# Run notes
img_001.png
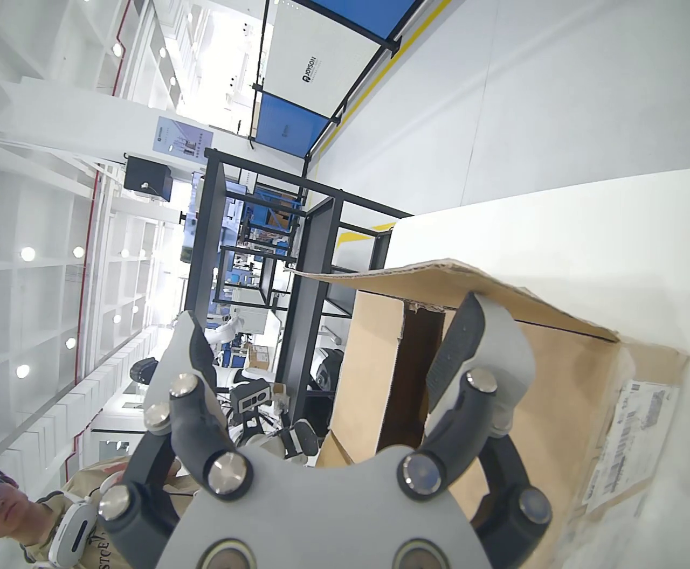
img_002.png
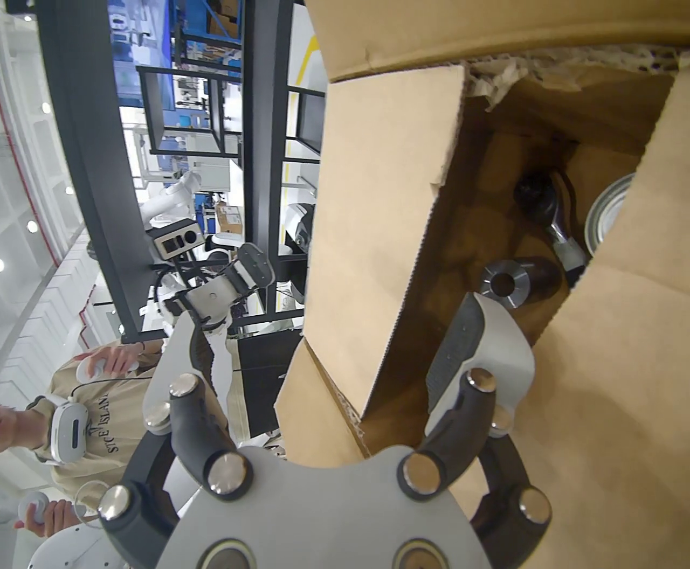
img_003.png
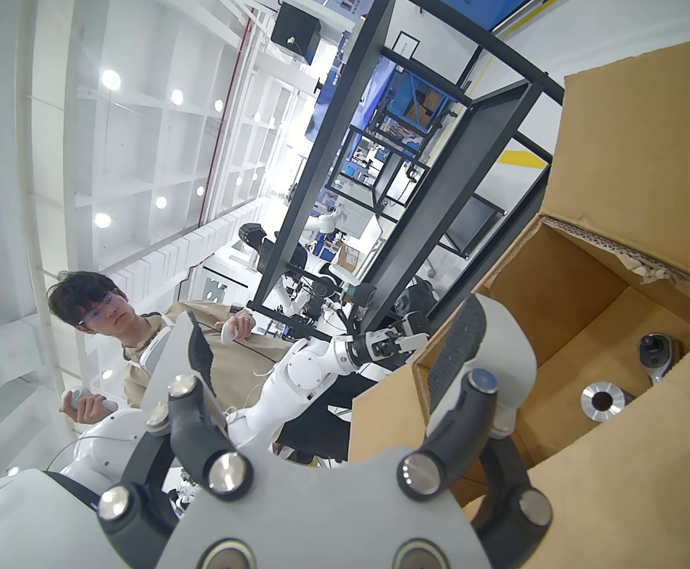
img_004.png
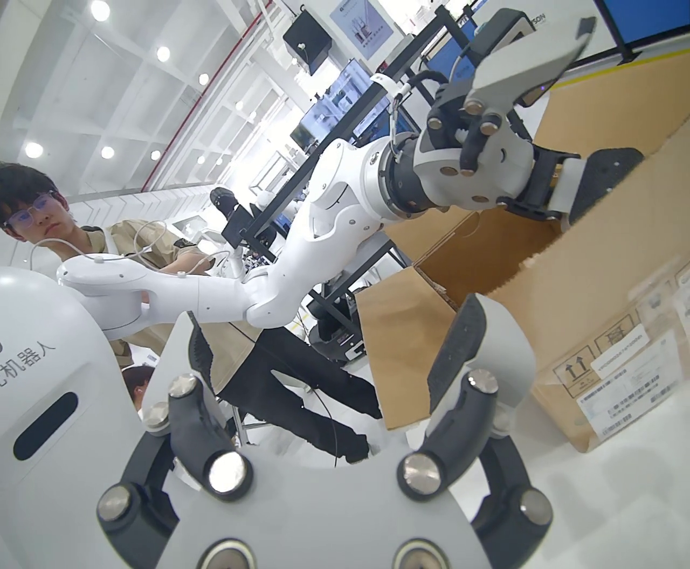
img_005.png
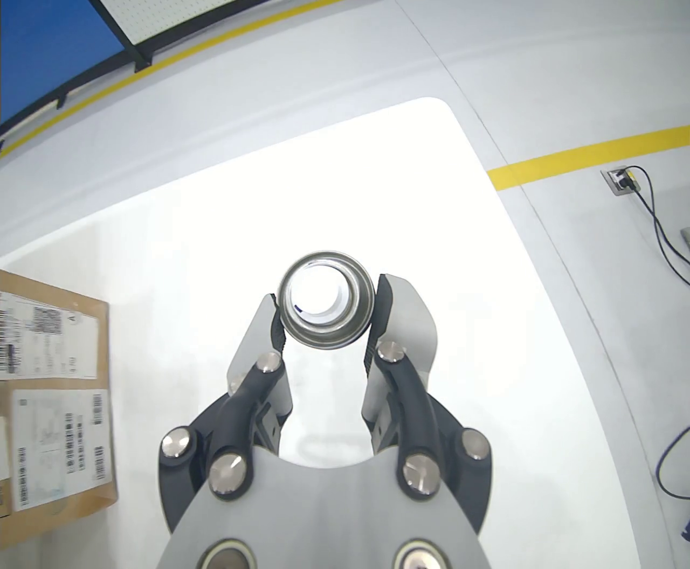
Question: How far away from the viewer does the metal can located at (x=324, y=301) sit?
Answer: 10.0 centimetres.

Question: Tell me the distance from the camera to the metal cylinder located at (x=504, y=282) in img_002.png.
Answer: 19.6 centimetres.

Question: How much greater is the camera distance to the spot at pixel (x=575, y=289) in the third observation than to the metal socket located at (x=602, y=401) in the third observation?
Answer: 5.7 centimetres.

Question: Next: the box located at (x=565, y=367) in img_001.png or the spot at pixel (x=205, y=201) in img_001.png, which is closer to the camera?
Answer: The box located at (x=565, y=367) in img_001.png.

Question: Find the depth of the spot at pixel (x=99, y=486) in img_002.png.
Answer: 59.5 centimetres.

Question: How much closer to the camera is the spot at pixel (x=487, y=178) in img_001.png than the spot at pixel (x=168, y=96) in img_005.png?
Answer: 27.6 centimetres.

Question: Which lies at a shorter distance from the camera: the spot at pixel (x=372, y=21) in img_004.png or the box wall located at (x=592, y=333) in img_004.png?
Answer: The box wall located at (x=592, y=333) in img_004.png.

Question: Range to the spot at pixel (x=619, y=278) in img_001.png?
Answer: 23.5 centimetres.

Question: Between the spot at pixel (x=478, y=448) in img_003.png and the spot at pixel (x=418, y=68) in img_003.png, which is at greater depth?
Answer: The spot at pixel (x=418, y=68) in img_003.png.

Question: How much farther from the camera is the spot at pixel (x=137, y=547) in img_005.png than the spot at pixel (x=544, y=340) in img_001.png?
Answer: 9.3 centimetres.

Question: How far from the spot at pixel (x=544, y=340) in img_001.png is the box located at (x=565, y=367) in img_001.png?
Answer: 1.7 centimetres.

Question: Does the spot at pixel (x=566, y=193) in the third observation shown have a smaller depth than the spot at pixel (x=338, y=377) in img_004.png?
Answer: Yes.

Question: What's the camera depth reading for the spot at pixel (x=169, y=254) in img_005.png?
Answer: 32.2 centimetres.

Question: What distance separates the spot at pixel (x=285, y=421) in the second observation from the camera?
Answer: 30.7 centimetres.

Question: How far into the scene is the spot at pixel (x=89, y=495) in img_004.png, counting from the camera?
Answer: 22.7 centimetres.

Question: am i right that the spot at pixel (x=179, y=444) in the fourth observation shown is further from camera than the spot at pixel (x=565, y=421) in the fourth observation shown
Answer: No.

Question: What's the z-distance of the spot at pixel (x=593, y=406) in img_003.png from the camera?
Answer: 22.9 centimetres.

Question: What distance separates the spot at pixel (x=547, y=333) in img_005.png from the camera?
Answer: 23.0 centimetres.

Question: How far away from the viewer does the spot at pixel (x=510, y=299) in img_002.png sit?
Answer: 19.1 centimetres.

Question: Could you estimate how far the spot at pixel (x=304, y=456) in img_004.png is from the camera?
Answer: 162.4 centimetres.

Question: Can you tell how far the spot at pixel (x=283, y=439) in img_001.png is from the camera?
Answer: 43.5 centimetres.

